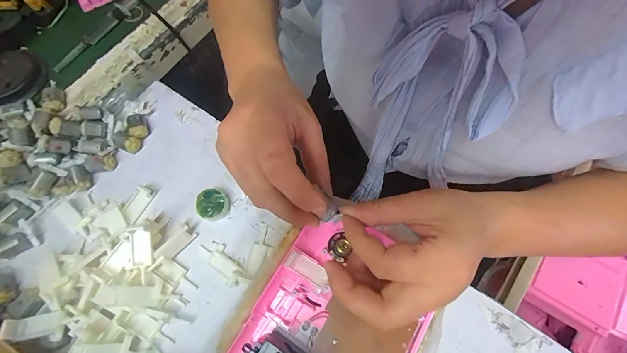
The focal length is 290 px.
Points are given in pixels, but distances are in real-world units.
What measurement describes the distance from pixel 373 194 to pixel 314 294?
17.3 cm

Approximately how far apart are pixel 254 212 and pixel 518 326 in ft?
0.94

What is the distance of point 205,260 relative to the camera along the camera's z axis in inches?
12.00

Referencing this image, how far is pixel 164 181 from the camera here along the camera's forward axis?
1.102 feet

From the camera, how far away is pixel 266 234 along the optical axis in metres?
0.31

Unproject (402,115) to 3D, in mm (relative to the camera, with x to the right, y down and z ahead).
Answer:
(77, -53, 251)

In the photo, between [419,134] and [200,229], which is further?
[200,229]

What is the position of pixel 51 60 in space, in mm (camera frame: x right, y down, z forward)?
(-349, -154, 386)

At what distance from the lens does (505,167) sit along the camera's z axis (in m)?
0.25

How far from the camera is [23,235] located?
0.30 meters

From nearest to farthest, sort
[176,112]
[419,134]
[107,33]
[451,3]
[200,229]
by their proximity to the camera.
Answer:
[451,3], [419,134], [200,229], [176,112], [107,33]

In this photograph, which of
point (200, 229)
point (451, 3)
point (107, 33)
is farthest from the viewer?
point (107, 33)

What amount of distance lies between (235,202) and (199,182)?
0.05 metres

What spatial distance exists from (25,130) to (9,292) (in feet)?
0.56

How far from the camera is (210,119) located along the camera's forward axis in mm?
364

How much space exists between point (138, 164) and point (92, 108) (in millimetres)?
87

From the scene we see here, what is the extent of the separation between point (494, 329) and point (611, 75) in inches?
9.31

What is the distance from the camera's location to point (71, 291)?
0.28 meters

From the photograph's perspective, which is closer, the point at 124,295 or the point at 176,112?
the point at 124,295

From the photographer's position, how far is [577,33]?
0.16 metres

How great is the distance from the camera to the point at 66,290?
282 millimetres

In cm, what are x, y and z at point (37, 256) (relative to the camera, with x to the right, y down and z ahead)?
(-29.3, 8.5, 30.7)

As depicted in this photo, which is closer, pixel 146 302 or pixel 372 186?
pixel 146 302
